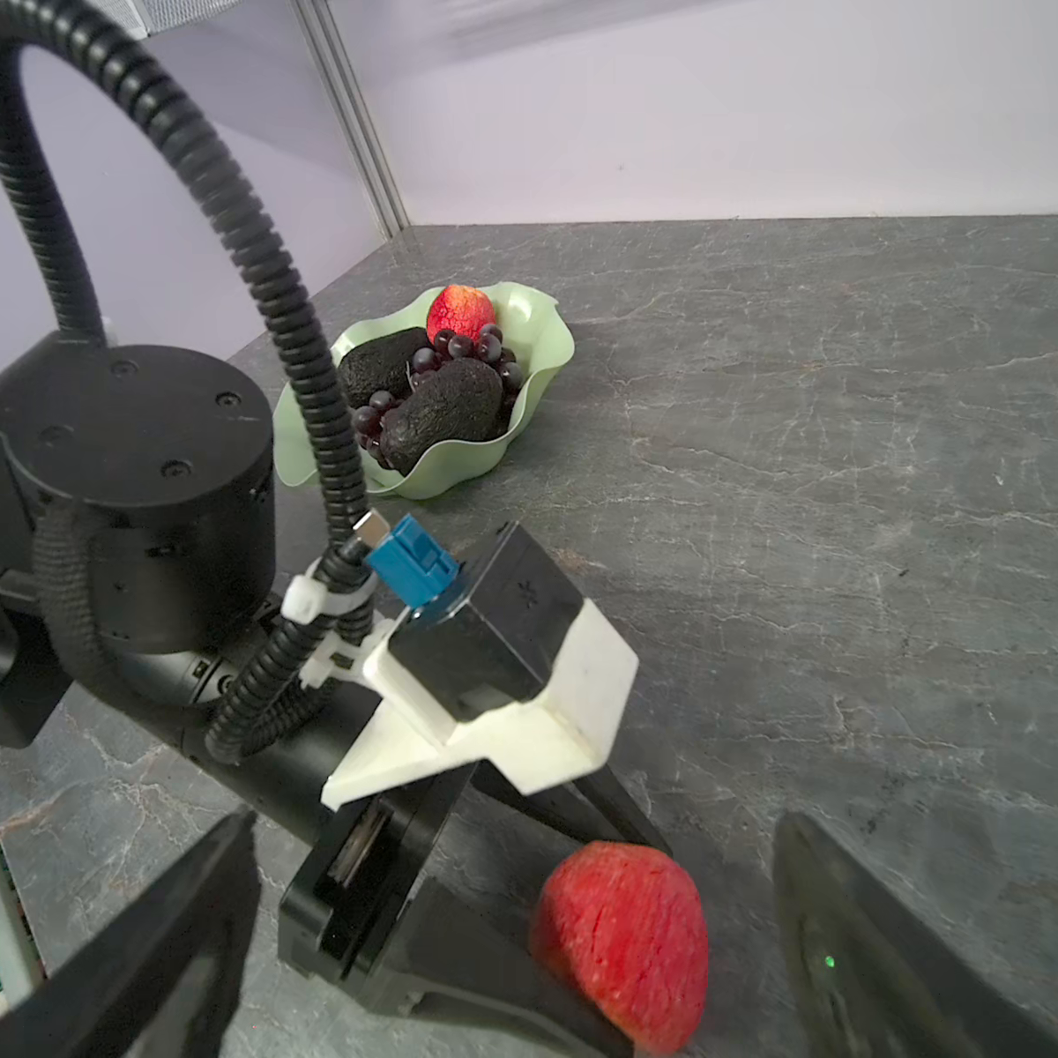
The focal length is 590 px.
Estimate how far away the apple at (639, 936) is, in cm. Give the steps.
Actual span: about 4.6 cm
Opposite edges: (584, 998), (691, 878)
Span in the image = sqrt((691 - 584)^2 + (998 - 878)^2) = 161 px
Depth = focal length * actual span / span in the image = 590 * 4.6 / 161 = 16.9 cm
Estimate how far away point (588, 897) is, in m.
0.179
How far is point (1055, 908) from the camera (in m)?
0.187
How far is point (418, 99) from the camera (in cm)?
76.4
